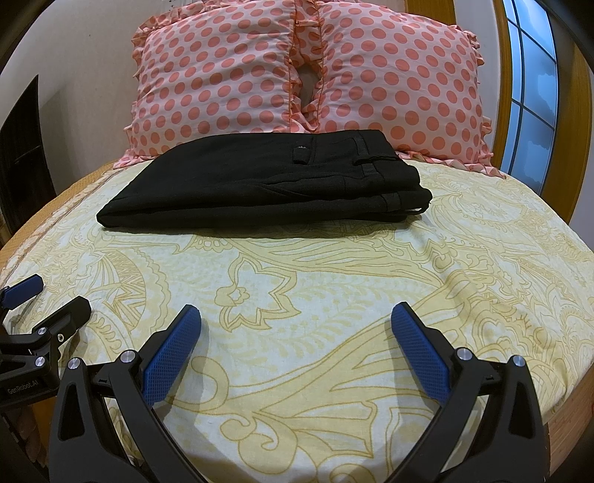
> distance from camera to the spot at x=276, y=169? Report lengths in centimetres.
21.8 cm.
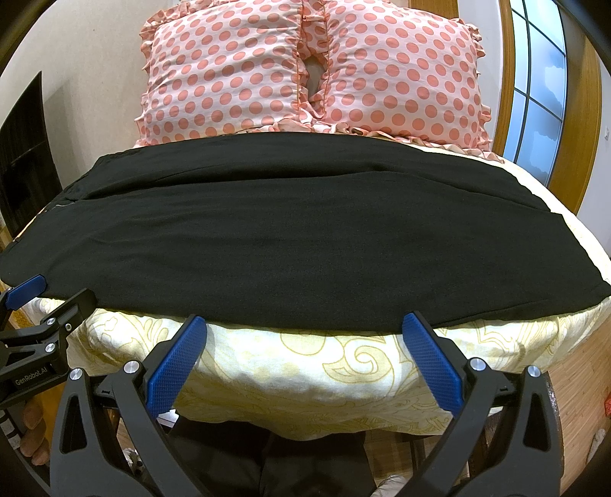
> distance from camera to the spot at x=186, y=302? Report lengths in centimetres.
11.9 cm.
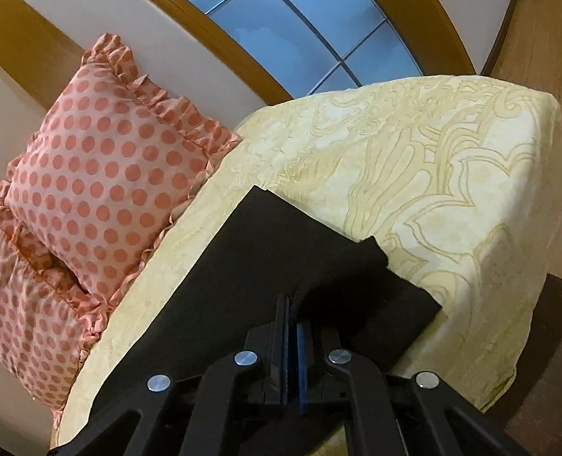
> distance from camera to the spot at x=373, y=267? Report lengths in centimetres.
11.4 cm.
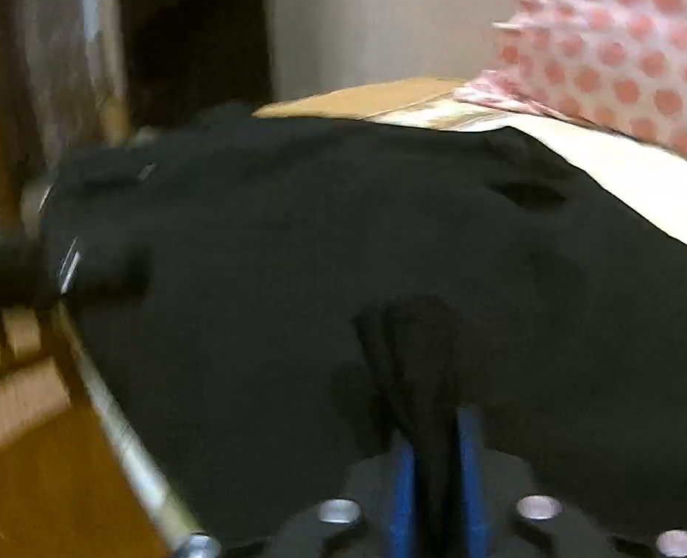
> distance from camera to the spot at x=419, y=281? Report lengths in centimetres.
17.0 cm.
